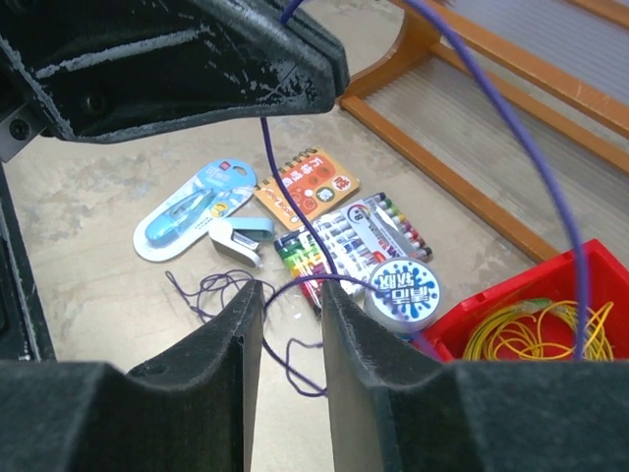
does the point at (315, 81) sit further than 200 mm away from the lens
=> no
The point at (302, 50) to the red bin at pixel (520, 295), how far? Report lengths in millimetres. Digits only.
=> 349
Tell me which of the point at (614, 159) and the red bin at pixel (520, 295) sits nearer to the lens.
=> red bin at pixel (520, 295)
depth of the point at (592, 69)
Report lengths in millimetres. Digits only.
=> 400
